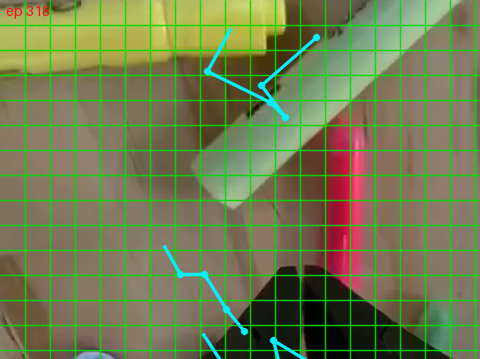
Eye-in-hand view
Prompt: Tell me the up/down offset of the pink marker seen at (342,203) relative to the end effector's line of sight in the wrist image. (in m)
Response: Move 0.01 m up.

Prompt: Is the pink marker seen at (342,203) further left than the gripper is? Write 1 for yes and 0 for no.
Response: 0

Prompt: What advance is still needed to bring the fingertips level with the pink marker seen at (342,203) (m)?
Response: About 0.03 m along the axis.

